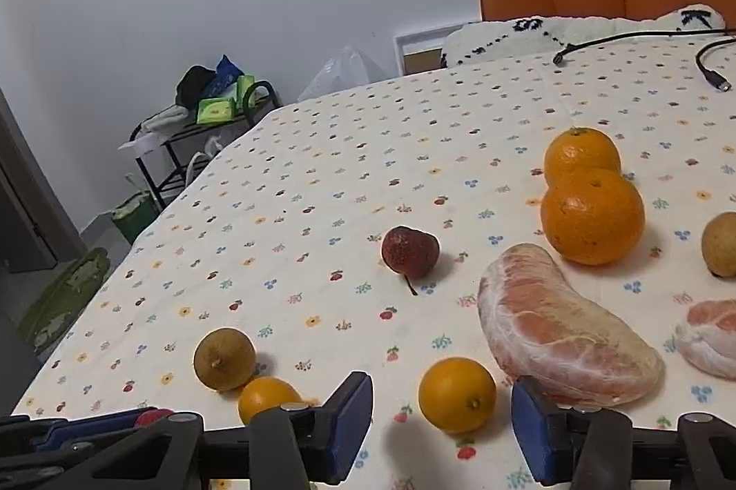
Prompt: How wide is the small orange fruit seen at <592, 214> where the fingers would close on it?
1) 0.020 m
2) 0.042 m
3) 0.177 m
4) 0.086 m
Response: 2

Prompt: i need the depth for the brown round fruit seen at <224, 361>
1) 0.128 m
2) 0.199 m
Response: 2

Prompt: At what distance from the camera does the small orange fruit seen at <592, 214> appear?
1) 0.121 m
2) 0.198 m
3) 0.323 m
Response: 2

